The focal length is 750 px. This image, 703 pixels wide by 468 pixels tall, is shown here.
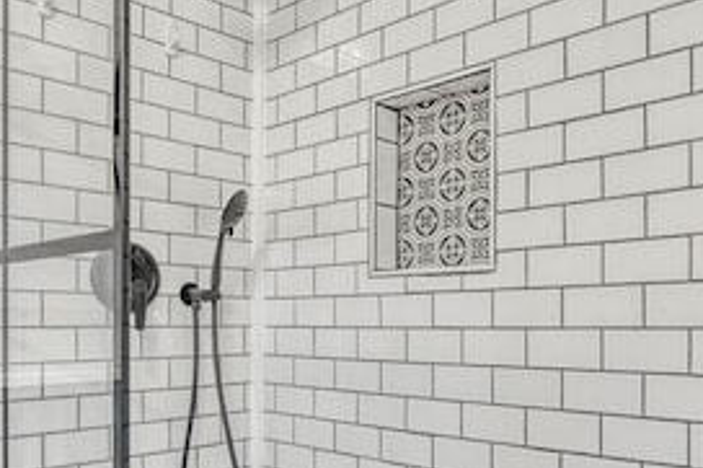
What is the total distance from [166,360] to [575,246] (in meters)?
1.24

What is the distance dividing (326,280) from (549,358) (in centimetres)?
80

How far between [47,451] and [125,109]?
64 centimetres

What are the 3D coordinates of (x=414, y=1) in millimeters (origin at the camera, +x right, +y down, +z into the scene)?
(177, -629, 2177)

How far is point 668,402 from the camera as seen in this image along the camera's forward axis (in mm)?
1544

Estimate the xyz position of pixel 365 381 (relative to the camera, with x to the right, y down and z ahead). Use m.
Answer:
(0.04, 0.44, 2.17)

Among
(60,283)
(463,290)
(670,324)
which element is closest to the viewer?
(60,283)

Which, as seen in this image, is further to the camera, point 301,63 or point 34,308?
point 301,63

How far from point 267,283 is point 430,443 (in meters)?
0.83

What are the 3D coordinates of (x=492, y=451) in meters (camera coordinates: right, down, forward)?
(0.36, 0.56, 1.84)

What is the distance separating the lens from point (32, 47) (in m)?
1.42

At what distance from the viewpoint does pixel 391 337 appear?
6.96 feet

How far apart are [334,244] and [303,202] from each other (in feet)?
0.66

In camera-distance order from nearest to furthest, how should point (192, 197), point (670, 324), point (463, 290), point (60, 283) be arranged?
point (60, 283), point (670, 324), point (463, 290), point (192, 197)

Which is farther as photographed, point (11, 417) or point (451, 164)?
point (451, 164)

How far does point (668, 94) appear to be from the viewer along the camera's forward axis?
5.30 ft

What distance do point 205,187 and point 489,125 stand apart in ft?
3.08

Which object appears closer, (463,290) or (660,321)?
(660,321)

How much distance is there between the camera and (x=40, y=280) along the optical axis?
1340mm

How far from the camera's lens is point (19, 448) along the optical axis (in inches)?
53.1

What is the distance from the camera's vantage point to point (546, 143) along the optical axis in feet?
5.99

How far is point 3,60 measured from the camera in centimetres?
150

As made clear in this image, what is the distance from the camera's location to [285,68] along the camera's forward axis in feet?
8.37
